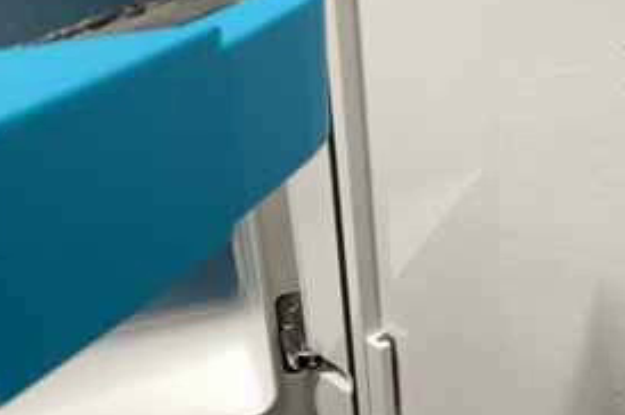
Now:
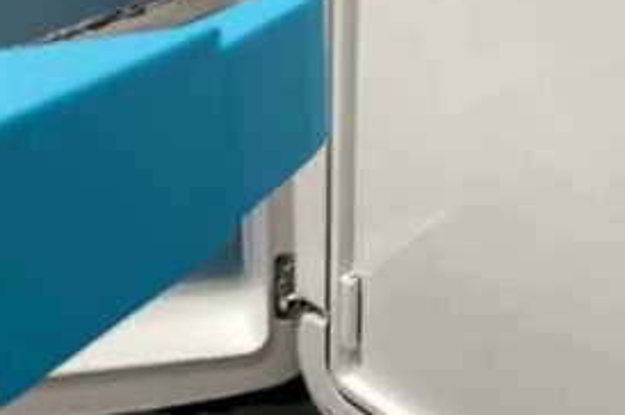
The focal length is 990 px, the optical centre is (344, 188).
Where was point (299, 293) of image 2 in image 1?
[312, 346]
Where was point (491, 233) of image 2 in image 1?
[592, 311]
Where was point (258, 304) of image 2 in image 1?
[260, 354]
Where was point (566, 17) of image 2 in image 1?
out of view
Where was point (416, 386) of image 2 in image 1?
out of view
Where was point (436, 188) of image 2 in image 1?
[499, 236]
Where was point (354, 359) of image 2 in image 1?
out of view
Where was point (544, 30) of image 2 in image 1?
out of view
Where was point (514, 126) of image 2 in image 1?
out of view
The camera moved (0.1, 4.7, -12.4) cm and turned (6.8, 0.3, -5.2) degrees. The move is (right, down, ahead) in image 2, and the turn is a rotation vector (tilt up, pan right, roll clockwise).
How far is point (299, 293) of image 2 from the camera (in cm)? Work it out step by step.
Same point in image 1: (312, 346)
Lens distortion: small
With the camera's turn undone = (312, 346) rotated by (-6.8, -0.3, 5.2) degrees = (286, 465)
Shift in y = 465 - 293 = 172 px
Pixels from centre = 465 - 188 = 277 px
Depth = (focal length × move down - pixels from centre × move ahead) / shift = (990 × 4.7 - 277 × (-12.4)) / 172 = (4653 - (-3434.8)) / 172 = 8087.8 / 172 = 47.0 cm
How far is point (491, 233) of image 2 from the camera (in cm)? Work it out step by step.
Same point in image 1: (592, 311)
Lens distortion: small
With the camera's turn undone = (592, 311) rotated by (-6.8, -0.3, 5.2) degrees = (574, 455)
Shift in y = 455 - 233 = 222 px
Pixels from centre = 455 - 188 = 267 px
Depth = (focal length × move down - pixels from centre × move ahead) / shift = (990 × 4.7 - 267 × (-12.4)) / 222 = (4653 - (-3310.8)) / 222 = 7963.8 / 222 = 35.9 cm
